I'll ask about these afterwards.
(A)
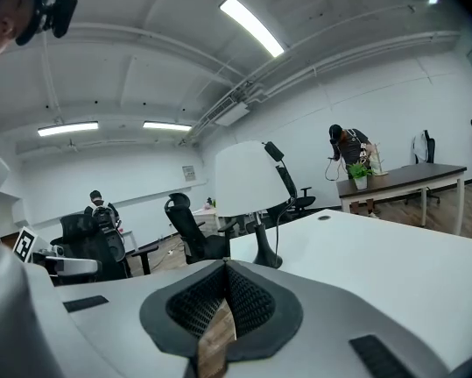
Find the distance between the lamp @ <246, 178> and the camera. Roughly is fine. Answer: The camera is 0.3 m from the lamp @ <246, 178>.
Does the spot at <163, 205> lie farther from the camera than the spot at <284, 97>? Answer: Yes
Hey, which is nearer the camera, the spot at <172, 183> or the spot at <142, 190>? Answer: The spot at <142, 190> is nearer the lens.
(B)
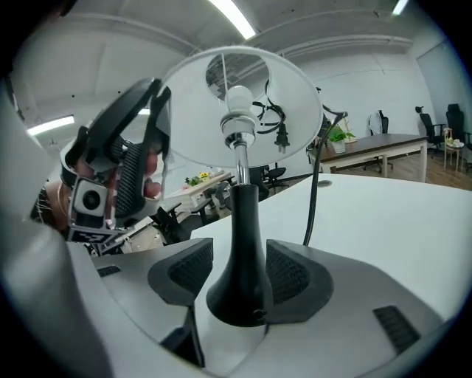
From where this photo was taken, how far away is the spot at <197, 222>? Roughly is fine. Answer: Approximately 1.1 m.
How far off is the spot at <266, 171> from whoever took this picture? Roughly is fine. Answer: It's 2.6 m away.
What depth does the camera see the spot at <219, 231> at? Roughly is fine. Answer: 0.3 m.
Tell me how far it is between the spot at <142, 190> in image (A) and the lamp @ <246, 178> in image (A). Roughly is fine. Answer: approx 4.2 m
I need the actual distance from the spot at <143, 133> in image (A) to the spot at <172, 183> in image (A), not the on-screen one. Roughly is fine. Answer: About 1.8 m.
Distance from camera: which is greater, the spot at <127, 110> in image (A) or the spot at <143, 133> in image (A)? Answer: My answer is the spot at <143, 133> in image (A).
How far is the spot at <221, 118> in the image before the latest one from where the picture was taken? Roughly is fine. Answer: Around 3.4 m.
